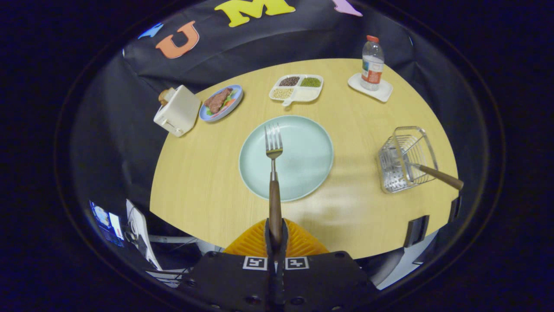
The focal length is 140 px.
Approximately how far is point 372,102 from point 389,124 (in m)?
0.095

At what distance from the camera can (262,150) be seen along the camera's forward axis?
32.6 centimetres

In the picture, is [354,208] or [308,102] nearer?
[354,208]

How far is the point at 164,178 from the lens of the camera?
42.2 cm

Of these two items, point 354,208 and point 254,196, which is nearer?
point 354,208

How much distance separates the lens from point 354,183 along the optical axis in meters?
0.236

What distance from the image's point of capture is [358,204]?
0.704 ft

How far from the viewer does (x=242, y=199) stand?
288 millimetres

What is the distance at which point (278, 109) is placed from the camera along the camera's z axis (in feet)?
1.253

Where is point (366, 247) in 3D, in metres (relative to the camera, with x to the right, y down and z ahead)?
(0.158, 0.188, 0.165)

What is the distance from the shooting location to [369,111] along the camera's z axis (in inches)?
11.49

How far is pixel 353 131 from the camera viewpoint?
284mm

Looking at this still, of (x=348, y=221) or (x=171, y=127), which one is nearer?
(x=348, y=221)

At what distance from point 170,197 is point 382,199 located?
616 millimetres

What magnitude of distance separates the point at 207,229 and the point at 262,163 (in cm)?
24.4

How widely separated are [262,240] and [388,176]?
23.9 cm

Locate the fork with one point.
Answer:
[274, 173]

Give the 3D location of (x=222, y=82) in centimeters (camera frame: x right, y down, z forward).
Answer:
(-32.6, -48.6, 61.9)
